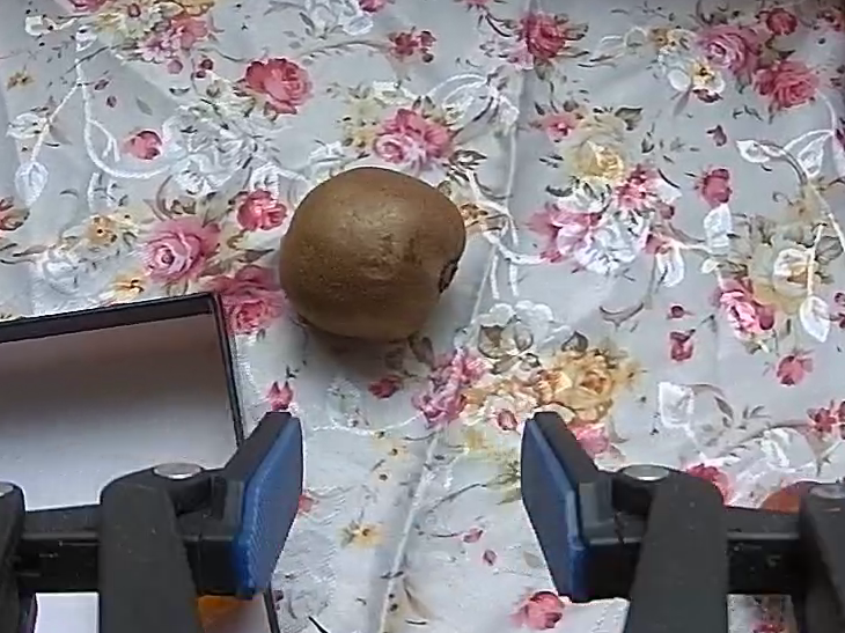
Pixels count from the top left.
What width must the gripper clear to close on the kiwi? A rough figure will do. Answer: 2 inches.
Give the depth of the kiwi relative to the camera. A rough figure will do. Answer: 9 inches.
